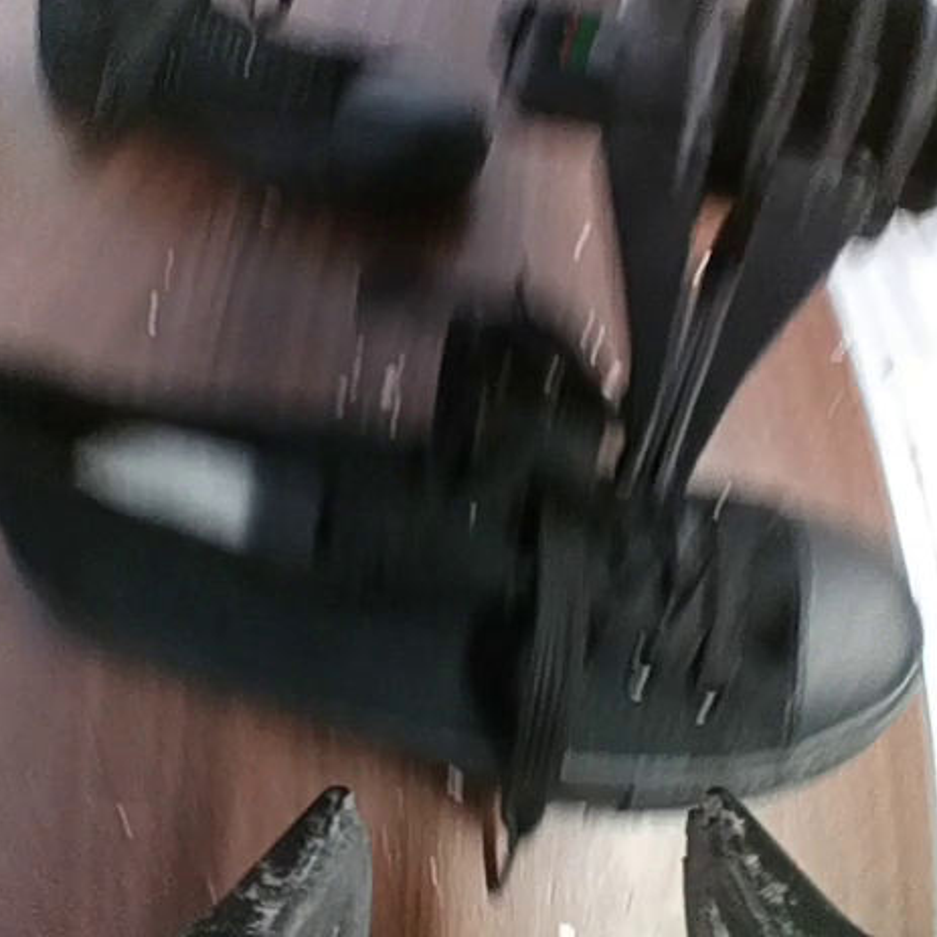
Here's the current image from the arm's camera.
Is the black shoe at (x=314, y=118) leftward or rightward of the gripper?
left

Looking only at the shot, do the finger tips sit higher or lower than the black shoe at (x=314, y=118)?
lower

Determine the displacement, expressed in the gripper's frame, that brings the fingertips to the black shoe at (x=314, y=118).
left by 7.9 cm, up by 11.5 cm, forward by 19.2 cm

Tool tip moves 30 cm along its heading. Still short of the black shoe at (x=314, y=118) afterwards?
nope

